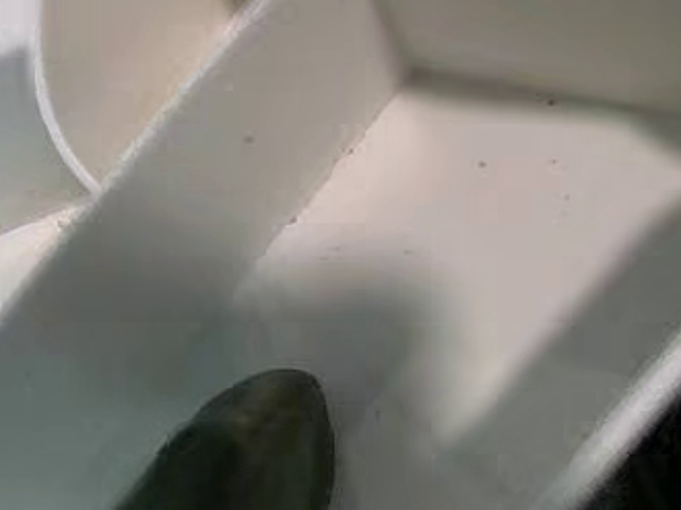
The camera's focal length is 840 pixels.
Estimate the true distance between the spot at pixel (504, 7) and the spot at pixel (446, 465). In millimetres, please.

56 millimetres

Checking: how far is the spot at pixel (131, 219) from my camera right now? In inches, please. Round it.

4 inches

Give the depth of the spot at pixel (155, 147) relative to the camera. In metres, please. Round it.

0.10 metres

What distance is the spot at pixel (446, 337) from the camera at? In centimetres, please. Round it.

11 centimetres

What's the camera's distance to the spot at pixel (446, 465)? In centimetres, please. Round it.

10 centimetres

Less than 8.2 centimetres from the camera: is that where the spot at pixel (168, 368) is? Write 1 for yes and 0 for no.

0

